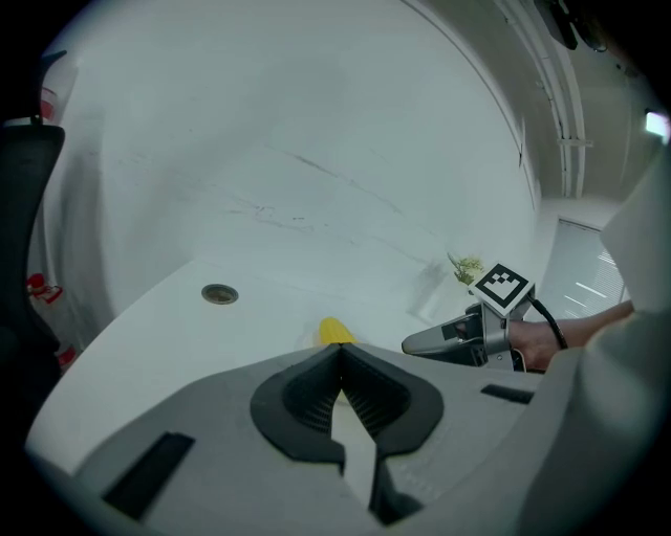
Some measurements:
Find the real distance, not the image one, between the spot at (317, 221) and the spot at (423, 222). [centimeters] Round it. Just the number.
37

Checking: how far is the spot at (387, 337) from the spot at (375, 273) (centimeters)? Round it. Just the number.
21

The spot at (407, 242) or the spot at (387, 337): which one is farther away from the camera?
spot at (407, 242)

